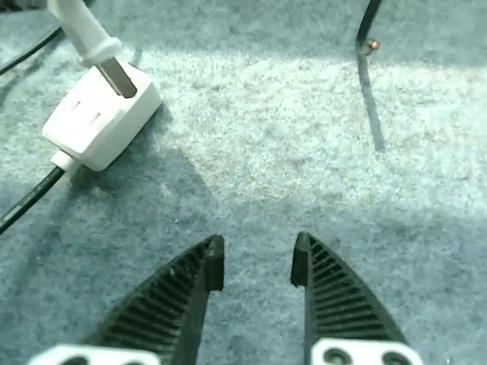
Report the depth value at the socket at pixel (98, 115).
14.9 cm

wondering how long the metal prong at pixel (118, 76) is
1.7 cm

